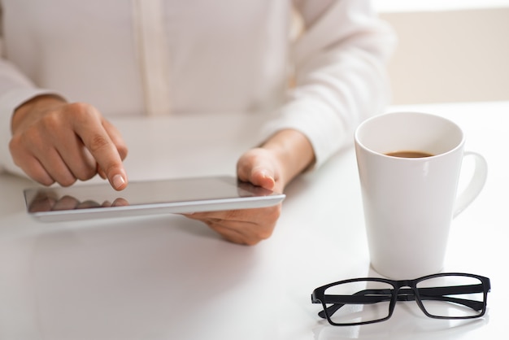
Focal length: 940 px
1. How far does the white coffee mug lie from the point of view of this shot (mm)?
761 millimeters
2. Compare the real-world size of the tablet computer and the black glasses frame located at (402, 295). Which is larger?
The tablet computer
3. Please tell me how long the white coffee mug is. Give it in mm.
139 millimeters
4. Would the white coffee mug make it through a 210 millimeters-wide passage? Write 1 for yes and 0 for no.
1
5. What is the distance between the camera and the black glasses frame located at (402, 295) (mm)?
786 millimeters
